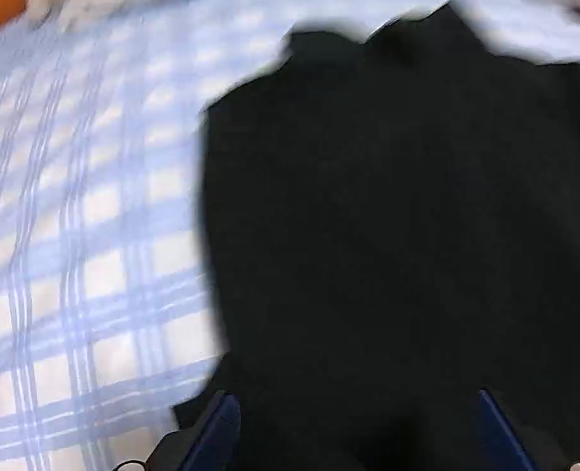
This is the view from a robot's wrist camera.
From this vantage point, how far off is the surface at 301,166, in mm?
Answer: around 211 millimeters
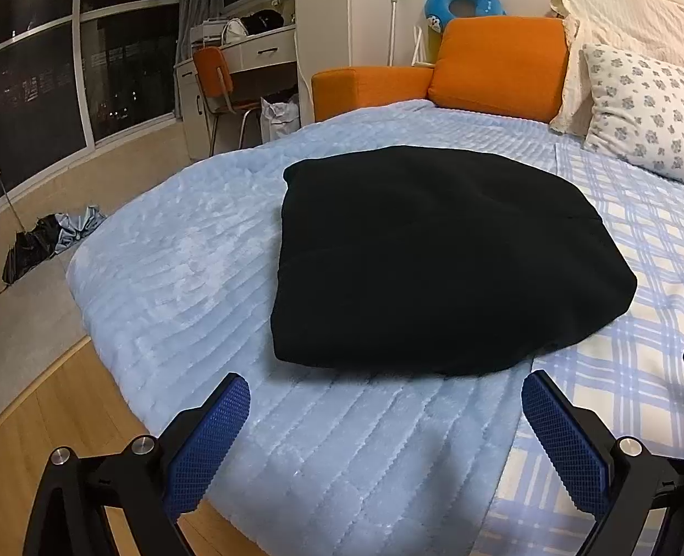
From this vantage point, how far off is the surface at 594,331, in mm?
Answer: around 185 millimeters
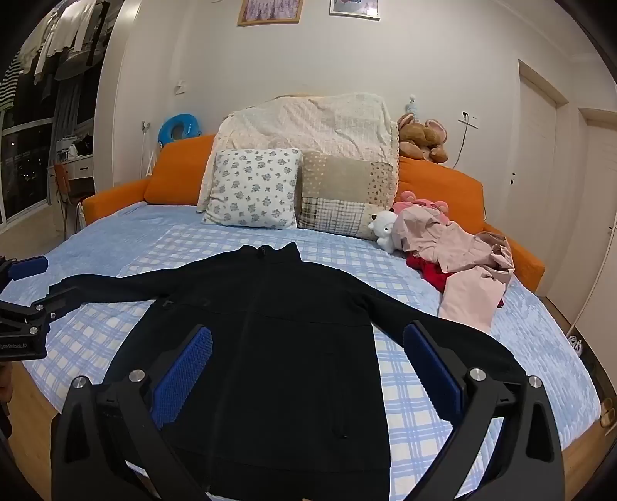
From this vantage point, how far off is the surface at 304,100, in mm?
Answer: around 1140 millimeters
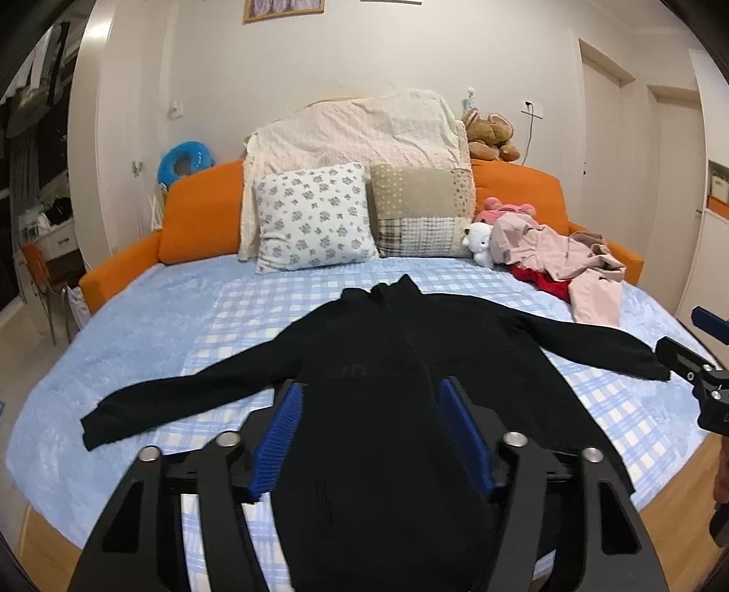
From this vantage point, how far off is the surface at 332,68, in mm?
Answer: around 1061 millimeters
